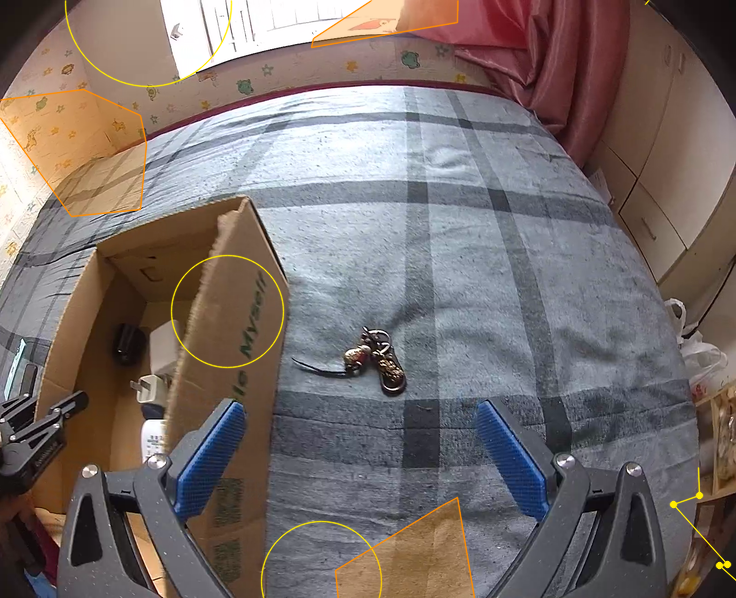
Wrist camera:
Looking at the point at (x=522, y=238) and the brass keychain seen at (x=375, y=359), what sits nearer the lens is the brass keychain seen at (x=375, y=359).
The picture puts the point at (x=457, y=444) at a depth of 18.8 cm.
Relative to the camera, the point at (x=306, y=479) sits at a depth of 18.5 cm.
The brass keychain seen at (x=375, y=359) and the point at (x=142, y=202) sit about 62.1 cm from each other.
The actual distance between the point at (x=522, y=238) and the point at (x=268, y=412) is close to 32.6 cm.
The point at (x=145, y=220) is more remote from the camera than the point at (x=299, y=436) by 20.4 cm.
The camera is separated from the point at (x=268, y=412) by 20.3 cm.
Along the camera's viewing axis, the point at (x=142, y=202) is 44.9 cm out.
